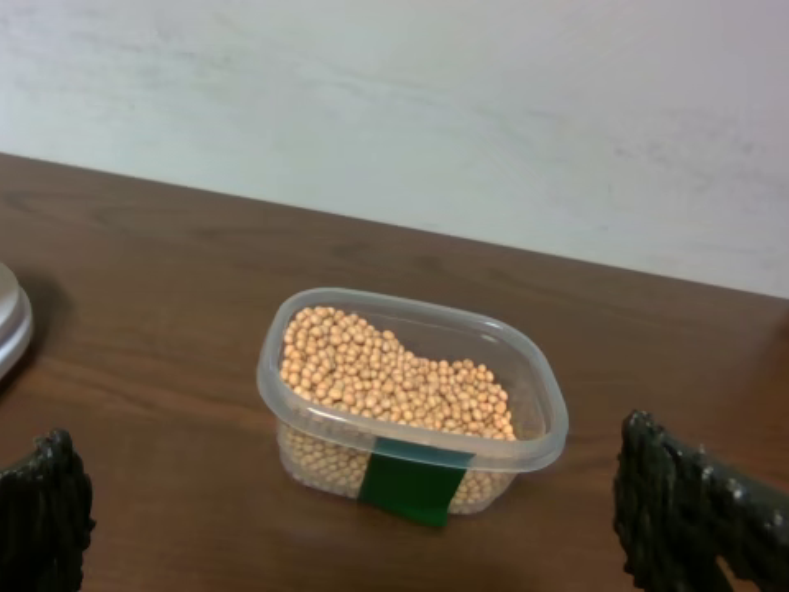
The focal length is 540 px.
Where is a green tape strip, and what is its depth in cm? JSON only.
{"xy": [408, 487], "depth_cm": 26.7}
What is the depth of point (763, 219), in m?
0.602
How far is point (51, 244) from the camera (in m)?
0.460
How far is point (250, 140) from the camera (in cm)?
58.3
